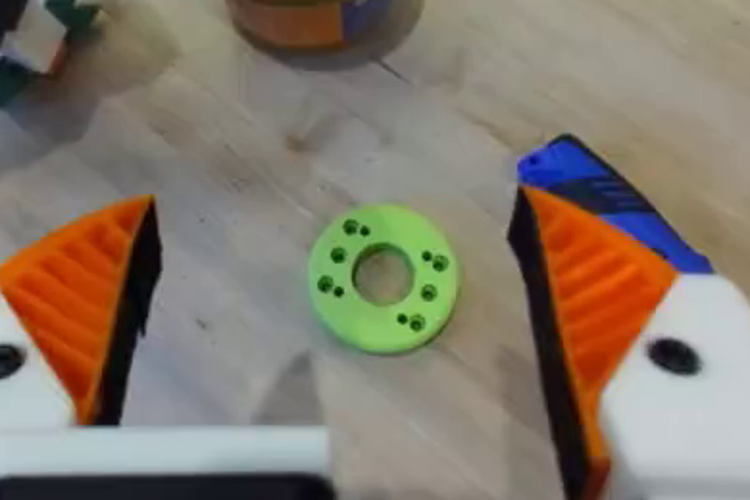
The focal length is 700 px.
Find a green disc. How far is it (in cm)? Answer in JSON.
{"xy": [391, 327], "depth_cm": 40.8}
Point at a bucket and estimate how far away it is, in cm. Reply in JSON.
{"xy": [293, 16], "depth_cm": 43.2}
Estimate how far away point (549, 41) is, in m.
0.497
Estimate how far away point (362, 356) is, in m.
0.423
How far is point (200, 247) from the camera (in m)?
0.454
